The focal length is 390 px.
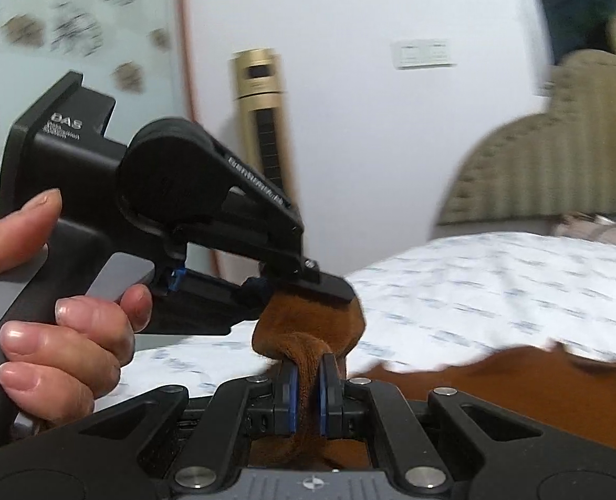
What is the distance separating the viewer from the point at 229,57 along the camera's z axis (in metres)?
1.19

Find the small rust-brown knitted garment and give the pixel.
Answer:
(553, 393)

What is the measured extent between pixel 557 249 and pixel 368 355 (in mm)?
465

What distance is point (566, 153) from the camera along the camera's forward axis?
1.03 m

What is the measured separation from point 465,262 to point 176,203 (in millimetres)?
625

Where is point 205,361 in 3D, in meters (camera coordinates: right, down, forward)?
(-0.122, 0.130, 0.445)

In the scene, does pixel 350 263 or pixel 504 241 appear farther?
pixel 350 263

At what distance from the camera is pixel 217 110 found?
1.24 m

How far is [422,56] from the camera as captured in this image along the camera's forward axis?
3.561 feet

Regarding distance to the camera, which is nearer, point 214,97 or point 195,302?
point 195,302

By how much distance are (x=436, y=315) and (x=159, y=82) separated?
1.00 meters

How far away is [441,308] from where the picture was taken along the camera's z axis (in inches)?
20.34

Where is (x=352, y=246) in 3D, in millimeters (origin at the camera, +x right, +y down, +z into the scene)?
(140, -12, 1259)

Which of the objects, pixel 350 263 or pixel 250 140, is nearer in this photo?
pixel 250 140

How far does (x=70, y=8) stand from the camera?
2.143ft

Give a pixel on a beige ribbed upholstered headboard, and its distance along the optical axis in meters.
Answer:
(595, 141), 1.005 meters

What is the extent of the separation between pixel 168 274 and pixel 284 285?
0.176 feet

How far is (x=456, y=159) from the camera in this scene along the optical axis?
114.1 cm

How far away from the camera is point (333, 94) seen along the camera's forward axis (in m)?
1.16
